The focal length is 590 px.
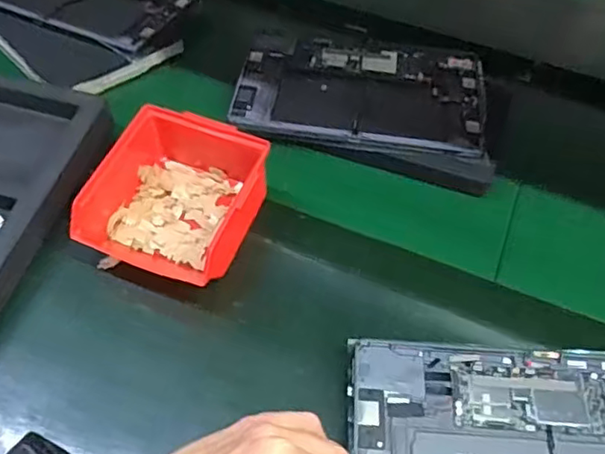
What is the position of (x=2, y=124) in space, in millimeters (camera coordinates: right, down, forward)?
(-276, -95, 549)

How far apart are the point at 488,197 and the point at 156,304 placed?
31.9 cm

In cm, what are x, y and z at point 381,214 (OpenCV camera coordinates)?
(7.4, -1.1, 54.6)

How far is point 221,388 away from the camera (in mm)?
442

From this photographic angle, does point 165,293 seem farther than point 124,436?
Yes

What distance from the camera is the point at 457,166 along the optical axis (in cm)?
56.0

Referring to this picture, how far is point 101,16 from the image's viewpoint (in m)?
0.676

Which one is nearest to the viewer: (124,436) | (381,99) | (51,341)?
(124,436)

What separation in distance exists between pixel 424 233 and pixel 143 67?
0.345 m

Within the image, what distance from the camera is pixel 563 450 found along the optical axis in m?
0.399

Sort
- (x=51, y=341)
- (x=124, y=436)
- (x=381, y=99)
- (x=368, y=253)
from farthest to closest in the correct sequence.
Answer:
(x=381, y=99) → (x=368, y=253) → (x=51, y=341) → (x=124, y=436)

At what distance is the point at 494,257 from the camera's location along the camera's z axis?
52.4cm

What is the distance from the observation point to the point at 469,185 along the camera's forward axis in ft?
1.840

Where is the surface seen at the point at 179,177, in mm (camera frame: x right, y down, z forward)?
(-112, -45, 541)

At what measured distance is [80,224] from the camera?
47.0cm

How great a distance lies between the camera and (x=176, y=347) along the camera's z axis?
46.0 cm

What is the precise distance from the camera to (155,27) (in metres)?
0.666

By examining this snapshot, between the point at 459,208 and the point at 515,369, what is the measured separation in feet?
0.567

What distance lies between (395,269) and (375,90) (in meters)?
0.218

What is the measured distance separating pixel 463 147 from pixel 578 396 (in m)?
0.247

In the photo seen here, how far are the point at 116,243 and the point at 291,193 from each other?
15.9cm

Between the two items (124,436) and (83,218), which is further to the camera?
(83,218)

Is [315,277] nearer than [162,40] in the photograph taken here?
Yes
